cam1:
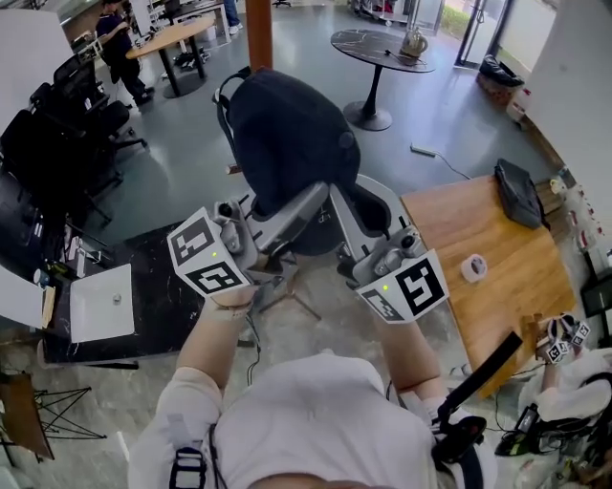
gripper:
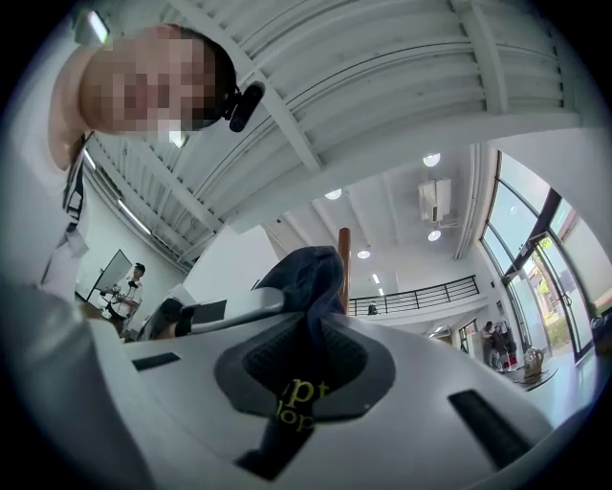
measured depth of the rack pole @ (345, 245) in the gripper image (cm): 35
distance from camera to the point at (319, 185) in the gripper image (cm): 141
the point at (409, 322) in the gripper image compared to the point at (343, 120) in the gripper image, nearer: point at (343, 120) in the gripper image
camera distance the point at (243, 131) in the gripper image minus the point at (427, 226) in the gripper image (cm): -350
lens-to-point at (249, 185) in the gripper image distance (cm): 186
